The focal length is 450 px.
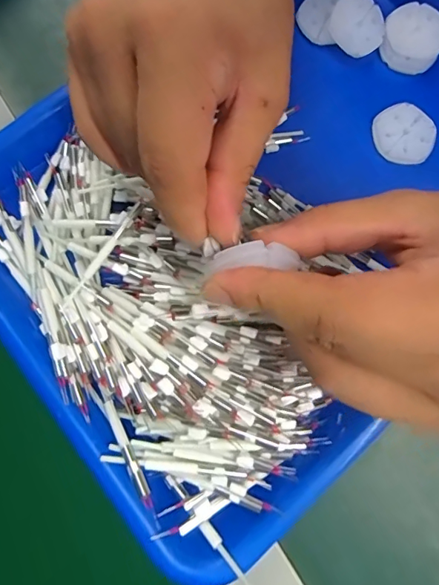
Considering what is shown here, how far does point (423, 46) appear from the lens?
0.825 feet

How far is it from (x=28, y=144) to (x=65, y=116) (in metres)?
0.03

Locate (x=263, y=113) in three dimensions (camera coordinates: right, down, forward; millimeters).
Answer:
(17, -70, 164)

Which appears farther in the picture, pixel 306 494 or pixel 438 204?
pixel 306 494

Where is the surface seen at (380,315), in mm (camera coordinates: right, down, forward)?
(49, 5, 140)

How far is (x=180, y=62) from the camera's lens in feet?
0.42

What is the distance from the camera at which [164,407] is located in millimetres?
234

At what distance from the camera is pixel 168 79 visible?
0.431 ft

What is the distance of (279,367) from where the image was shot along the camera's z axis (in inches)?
9.18

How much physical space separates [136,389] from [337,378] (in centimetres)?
10.1

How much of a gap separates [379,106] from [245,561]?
10.57 inches

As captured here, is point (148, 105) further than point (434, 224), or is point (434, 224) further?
point (434, 224)

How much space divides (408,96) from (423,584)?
278 mm

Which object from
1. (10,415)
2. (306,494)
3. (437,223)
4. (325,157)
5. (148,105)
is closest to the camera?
(148,105)

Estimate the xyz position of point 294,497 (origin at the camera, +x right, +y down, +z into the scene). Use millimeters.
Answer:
(36, 90, 238)

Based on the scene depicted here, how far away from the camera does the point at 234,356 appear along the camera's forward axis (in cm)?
23.4

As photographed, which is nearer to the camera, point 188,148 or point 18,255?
point 188,148

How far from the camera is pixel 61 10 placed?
273mm

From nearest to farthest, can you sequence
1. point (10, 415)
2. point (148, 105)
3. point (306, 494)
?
point (148, 105) < point (306, 494) < point (10, 415)

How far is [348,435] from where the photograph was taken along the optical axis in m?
0.24

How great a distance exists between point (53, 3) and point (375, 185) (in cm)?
25.4

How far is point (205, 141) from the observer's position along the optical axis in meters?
0.15

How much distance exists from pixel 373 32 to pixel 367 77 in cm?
3.2
